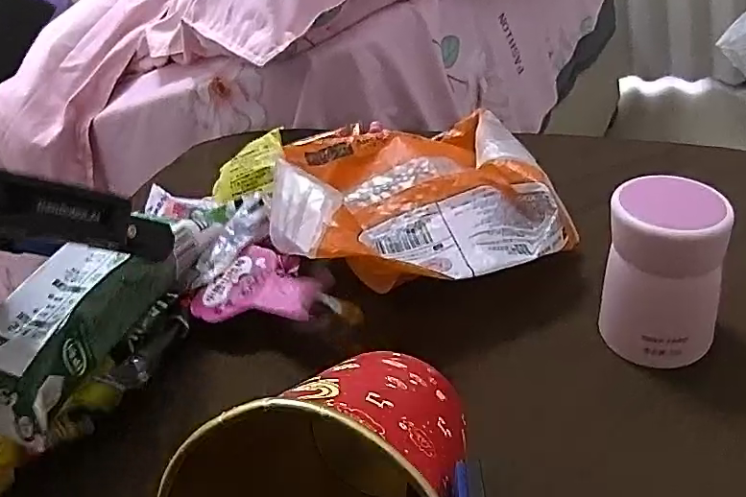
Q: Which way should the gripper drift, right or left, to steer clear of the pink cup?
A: left
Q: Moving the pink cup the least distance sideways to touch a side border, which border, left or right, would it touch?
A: right
